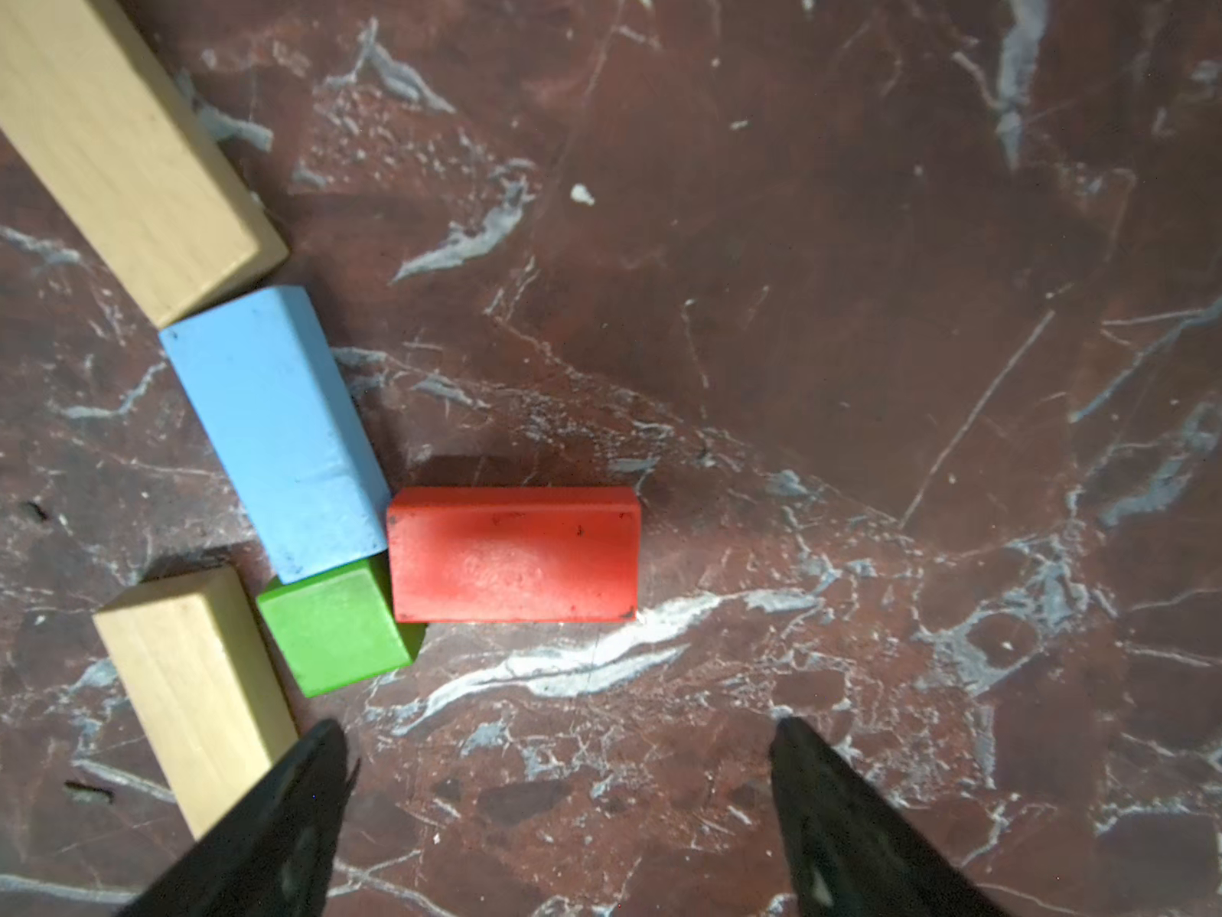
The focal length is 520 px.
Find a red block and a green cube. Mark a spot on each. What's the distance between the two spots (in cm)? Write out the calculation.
Red block: at (500, 555), depth ≈ 12.6 cm
Green cube: at (342, 641), depth ≈ 13.0 cm
Offset in the image plane ≈ 4.6 cm
Depth offset = 13.0 - 12.6 = 0.4 cm
Distance = √(offset in the image plane² + depth offset²) = √(4.6² + 0.4²) = 4.6 cm
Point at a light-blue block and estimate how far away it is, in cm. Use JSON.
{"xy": [250, 354], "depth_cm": 11.2}
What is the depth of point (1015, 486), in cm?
13.9
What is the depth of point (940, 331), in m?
0.128
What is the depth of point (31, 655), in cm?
14.8
